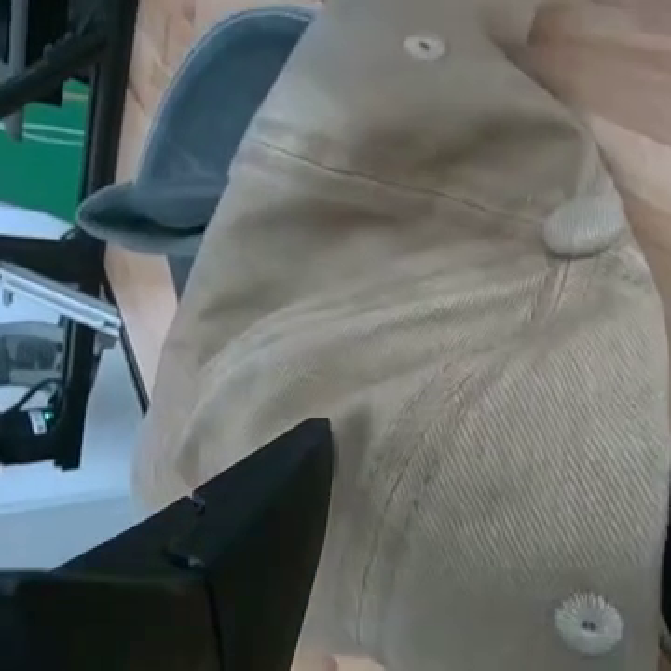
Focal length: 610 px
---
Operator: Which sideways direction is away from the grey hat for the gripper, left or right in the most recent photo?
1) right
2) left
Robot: 1)
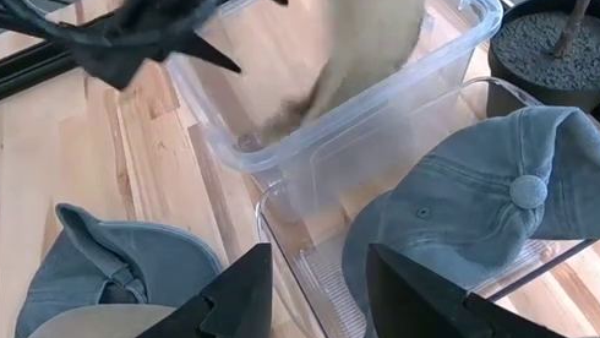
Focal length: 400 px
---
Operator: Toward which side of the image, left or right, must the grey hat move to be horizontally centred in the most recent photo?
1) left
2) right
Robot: 1)
